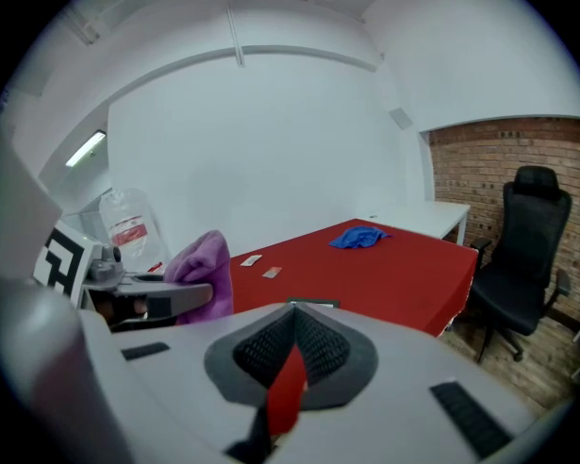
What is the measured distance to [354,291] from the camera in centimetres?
37.7

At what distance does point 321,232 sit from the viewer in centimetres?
92.1

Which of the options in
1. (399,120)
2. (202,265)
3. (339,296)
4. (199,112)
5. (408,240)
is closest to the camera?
(202,265)

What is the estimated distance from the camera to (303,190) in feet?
2.914

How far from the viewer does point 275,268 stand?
2.033 ft

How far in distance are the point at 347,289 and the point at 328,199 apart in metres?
0.680

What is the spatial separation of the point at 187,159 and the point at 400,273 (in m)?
1.148

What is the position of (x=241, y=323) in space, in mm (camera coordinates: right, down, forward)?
(-26, 49, 66)

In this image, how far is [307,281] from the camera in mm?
483

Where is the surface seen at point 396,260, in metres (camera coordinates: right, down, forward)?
(0.391, 0.106, 0.445)

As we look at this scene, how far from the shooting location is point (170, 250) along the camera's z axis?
750 millimetres

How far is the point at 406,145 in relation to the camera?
101.6 centimetres

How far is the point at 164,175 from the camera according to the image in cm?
65.9

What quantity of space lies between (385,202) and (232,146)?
4.031 feet

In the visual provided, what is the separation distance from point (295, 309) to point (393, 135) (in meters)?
1.598

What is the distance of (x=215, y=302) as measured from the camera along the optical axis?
0.488 ft

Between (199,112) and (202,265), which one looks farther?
(199,112)

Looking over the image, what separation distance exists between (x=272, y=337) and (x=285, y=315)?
19 mm

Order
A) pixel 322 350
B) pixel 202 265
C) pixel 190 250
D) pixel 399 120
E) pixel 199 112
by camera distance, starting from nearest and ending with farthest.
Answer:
pixel 322 350 < pixel 202 265 < pixel 190 250 < pixel 199 112 < pixel 399 120

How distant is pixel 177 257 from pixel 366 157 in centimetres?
124.4

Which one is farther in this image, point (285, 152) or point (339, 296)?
point (285, 152)

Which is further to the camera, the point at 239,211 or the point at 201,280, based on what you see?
the point at 239,211

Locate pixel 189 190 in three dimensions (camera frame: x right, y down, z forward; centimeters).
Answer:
(-59.2, -24.1, 72.0)
